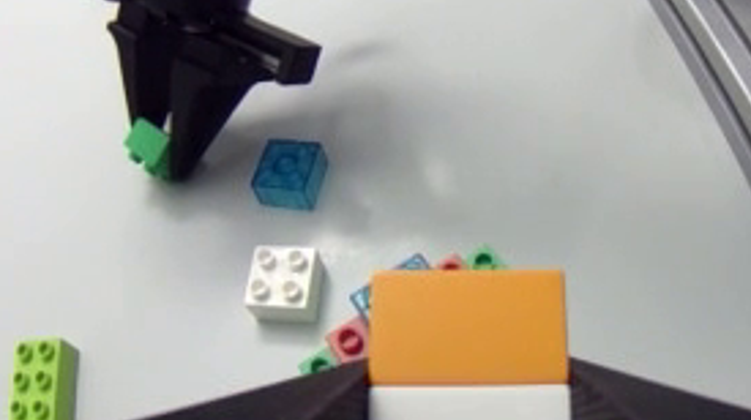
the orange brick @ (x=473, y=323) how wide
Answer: ~1.8 centimeters
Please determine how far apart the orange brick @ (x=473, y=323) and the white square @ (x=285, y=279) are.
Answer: ~20.0 centimeters
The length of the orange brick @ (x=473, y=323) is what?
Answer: ~3.1 centimeters
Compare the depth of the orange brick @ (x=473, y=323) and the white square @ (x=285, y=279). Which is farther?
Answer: the white square
